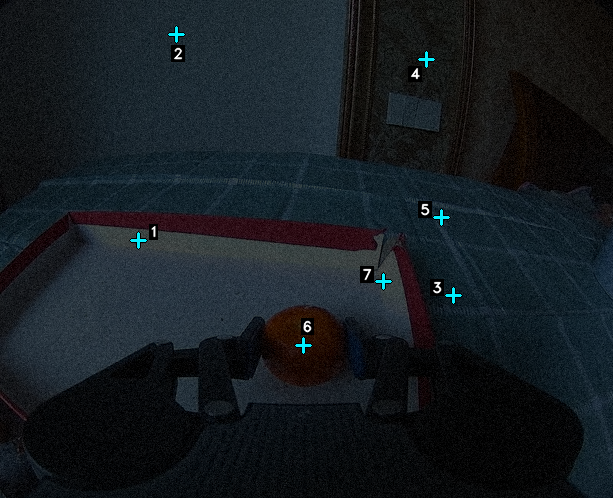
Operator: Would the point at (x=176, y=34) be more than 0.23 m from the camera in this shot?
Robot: yes
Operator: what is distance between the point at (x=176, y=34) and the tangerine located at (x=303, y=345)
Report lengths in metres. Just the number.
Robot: 0.805
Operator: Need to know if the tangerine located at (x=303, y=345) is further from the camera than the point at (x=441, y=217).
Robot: no
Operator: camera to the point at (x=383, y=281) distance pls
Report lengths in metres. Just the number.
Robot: 0.210
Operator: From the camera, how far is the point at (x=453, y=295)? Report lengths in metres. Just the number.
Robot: 0.209
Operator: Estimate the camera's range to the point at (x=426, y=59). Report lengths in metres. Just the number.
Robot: 0.587
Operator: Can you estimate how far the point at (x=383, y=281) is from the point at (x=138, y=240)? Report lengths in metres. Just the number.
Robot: 0.213
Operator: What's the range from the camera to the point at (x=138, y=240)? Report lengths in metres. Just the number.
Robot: 0.227
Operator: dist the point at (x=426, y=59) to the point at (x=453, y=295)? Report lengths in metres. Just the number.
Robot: 0.708
